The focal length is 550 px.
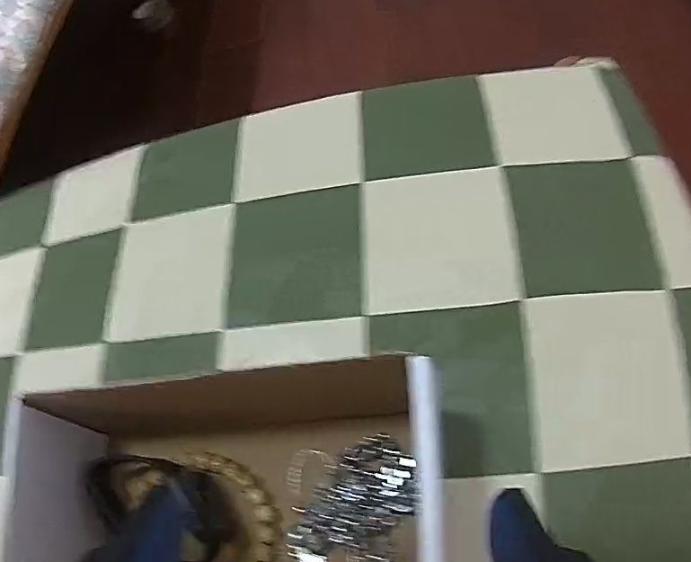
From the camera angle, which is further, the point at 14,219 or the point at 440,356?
the point at 14,219

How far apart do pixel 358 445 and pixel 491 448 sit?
6.0cm

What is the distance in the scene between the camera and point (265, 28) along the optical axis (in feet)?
3.712

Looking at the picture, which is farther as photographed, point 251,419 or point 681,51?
point 681,51

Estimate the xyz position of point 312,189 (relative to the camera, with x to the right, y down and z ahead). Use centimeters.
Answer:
(-1.9, -5.3, 31.4)

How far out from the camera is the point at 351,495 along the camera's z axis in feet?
0.757

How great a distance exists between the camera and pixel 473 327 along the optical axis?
25.6 cm

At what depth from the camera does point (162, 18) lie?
48.49 inches

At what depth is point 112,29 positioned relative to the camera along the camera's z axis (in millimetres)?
1312

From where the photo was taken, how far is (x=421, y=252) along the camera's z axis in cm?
28.0

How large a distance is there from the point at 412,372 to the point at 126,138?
1.070 metres

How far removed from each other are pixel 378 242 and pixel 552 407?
0.121 meters

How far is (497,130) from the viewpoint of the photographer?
11.97 inches

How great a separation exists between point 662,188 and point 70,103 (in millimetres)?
1314

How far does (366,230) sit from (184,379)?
13.4cm

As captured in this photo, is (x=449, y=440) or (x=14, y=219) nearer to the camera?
(x=449, y=440)

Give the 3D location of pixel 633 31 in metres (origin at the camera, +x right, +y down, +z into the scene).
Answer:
(0.564, -0.512, 0.915)

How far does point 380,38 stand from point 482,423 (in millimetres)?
965

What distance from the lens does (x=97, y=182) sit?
36.7 cm

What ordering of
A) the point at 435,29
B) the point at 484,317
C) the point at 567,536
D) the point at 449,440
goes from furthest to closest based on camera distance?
the point at 435,29 → the point at 484,317 → the point at 449,440 → the point at 567,536

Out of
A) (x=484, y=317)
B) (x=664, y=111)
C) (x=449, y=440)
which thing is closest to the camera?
(x=449, y=440)

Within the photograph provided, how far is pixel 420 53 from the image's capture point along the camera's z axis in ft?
3.229

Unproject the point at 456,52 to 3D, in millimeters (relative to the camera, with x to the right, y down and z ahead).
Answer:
(206, -434, 968)
